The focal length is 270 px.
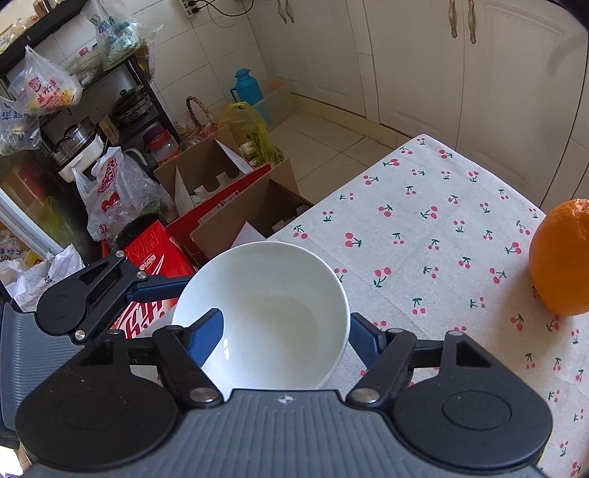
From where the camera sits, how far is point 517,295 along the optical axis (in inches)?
6.16

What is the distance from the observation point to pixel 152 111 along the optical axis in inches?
41.36

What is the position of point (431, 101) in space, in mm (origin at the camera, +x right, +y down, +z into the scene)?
(503, -518, 740)

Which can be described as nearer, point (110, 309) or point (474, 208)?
point (110, 309)

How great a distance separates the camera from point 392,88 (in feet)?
2.77

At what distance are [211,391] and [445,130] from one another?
103.4 cm

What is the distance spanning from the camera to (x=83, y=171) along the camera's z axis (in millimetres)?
900

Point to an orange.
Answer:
(563,257)

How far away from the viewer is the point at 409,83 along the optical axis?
759mm

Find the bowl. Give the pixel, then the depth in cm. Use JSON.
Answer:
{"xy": [279, 294], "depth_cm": 16.9}

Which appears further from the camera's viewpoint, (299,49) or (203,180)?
(299,49)

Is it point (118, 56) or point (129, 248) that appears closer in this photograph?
point (129, 248)

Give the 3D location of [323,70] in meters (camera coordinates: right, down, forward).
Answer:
(0.179, -0.853, 1.073)

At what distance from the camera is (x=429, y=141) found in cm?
26.7

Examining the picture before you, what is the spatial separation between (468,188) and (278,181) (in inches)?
19.12

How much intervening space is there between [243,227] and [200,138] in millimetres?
631

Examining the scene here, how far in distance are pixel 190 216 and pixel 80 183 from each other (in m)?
0.67

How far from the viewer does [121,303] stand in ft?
0.52

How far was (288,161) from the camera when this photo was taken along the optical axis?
0.64m
